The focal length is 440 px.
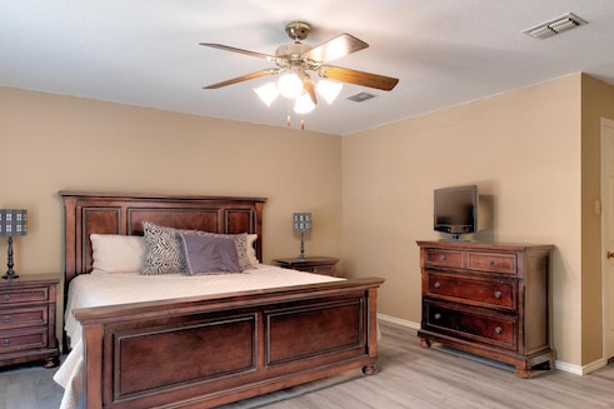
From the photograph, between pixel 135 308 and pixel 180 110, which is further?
pixel 180 110

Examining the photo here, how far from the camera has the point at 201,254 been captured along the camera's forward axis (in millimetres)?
4129

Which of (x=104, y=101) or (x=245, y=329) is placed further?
(x=104, y=101)

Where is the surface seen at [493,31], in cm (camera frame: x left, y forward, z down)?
(-118, 273, -109)

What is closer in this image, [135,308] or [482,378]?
[135,308]

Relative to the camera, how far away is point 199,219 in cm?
489

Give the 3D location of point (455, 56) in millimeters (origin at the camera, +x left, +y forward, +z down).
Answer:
(-1092, 3165, -1078)

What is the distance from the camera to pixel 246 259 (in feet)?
15.0

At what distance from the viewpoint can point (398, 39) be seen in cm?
289

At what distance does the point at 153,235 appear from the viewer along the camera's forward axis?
14.1ft

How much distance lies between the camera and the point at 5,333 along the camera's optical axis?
3.67 metres

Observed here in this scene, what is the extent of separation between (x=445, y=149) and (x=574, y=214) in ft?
5.06

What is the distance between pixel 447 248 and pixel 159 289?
8.12 feet

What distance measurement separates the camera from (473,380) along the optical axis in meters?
3.26

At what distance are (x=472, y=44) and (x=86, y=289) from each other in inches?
130

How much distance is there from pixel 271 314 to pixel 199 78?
2.08m

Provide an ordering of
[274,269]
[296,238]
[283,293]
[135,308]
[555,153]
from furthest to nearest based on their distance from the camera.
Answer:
[296,238]
[274,269]
[555,153]
[283,293]
[135,308]

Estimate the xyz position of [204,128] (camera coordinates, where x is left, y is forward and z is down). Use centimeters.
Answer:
(116, 512, -87)

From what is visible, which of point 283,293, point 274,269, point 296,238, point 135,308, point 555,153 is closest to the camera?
point 135,308

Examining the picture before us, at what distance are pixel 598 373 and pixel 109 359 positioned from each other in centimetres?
359

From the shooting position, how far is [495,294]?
352 cm

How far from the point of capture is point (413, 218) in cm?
502

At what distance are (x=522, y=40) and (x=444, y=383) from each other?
2509 millimetres
